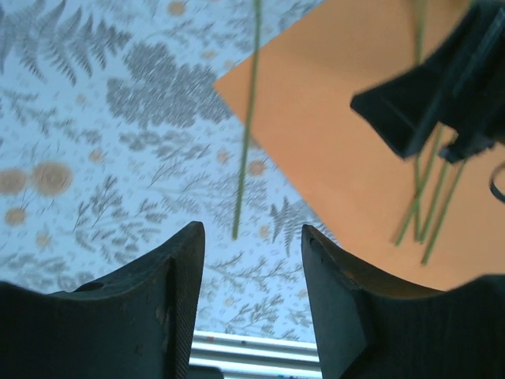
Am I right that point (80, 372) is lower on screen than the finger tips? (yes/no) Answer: yes
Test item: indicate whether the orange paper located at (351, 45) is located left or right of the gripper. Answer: right
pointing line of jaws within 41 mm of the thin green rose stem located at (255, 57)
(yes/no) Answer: no
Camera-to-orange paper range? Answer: about 430 mm
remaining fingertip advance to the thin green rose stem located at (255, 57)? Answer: about 308 mm
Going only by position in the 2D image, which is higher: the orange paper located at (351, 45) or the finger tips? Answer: the orange paper located at (351, 45)
